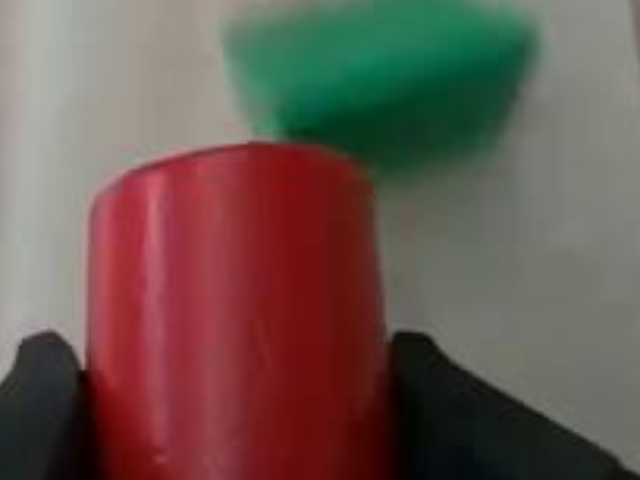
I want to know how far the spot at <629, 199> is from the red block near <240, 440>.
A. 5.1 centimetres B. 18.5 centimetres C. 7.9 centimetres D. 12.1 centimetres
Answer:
C
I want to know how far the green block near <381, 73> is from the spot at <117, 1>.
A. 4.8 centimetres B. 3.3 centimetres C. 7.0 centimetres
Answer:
A
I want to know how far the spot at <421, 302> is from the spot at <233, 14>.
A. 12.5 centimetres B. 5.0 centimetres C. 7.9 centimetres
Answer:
B
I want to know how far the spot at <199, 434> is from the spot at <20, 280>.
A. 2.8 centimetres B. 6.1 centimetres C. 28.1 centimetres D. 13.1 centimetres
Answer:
B
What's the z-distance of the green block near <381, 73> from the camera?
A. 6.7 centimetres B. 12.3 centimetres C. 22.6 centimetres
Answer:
B
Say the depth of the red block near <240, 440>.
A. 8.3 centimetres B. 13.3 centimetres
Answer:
A
